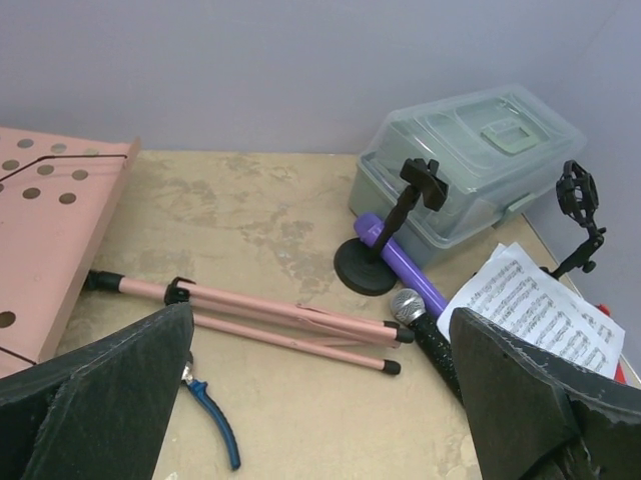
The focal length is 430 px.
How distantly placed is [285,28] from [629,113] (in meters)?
0.642

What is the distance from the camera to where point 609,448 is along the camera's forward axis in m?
0.059

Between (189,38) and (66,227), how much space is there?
314 mm

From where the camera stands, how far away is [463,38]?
2.465 ft

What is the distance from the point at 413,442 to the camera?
0.557 m

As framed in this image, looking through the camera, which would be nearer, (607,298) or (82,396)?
(82,396)

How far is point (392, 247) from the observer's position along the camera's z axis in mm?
692

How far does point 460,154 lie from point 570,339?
1.171 feet

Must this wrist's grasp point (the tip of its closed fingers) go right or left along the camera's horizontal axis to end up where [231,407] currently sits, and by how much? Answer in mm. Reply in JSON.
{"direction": "left", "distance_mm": 107}

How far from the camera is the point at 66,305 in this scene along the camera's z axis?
479mm

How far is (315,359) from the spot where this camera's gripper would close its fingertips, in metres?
0.467

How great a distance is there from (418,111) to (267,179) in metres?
0.289

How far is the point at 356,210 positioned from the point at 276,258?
18.0 cm

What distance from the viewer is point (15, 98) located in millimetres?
628

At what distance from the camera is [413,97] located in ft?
2.714

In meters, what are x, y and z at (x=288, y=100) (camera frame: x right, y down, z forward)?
(-0.054, -0.243, 0.757)

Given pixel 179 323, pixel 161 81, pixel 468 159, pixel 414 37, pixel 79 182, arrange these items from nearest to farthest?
1. pixel 179 323
2. pixel 79 182
3. pixel 468 159
4. pixel 161 81
5. pixel 414 37

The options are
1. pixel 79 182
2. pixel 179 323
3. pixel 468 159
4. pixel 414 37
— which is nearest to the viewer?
pixel 179 323

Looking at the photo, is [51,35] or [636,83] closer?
[51,35]

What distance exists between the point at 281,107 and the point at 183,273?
33.9 centimetres

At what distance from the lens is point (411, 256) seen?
700mm

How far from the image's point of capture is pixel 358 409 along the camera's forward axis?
0.566m

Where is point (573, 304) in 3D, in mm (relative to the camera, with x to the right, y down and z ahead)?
(416, 106, 686)

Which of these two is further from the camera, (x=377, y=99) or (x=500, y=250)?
(x=377, y=99)

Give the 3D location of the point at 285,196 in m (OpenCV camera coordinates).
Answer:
(-0.060, -0.077, 0.772)

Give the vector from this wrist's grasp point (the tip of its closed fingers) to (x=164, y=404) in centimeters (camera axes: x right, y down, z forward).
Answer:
(-4.5, 2.2, -2.3)

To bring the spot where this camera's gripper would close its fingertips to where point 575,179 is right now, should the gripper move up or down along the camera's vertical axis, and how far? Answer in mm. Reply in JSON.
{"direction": "up", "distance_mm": 109}
